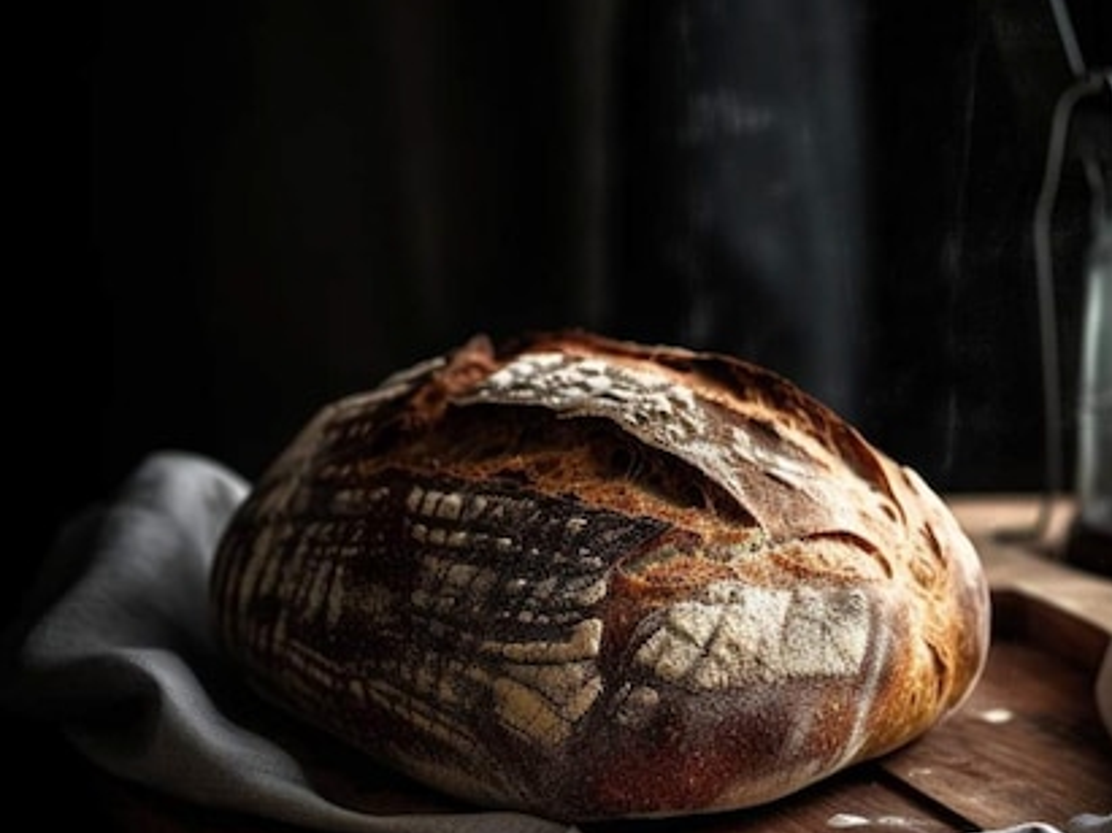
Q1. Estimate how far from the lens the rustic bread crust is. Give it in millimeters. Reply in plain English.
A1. The scene depth at the rustic bread crust is 1107 millimeters.

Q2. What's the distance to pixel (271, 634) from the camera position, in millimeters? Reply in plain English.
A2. Seen from the camera, pixel (271, 634) lies at a depth of 1180 millimeters.

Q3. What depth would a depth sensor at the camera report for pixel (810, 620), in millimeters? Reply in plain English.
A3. Pixel (810, 620) sits 1115 millimeters from the camera.

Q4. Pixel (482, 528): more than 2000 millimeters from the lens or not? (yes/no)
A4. No.

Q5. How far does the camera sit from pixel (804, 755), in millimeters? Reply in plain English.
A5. Pixel (804, 755) has a depth from the camera of 1116 millimeters.

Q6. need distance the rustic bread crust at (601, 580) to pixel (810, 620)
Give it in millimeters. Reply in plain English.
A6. The vector from the rustic bread crust at (601, 580) to pixel (810, 620) has a length of 72 millimeters.

